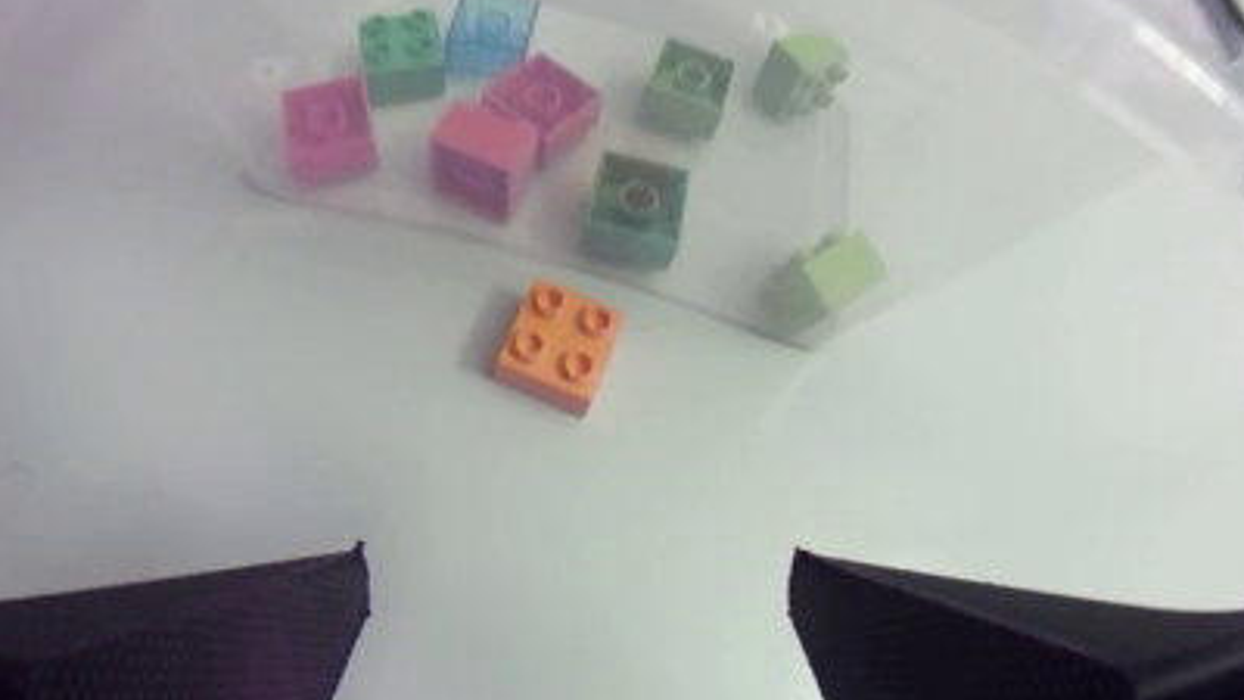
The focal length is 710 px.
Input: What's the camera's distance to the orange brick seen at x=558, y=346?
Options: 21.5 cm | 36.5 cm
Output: 21.5 cm
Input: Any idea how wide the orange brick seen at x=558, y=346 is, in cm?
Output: 3.2 cm
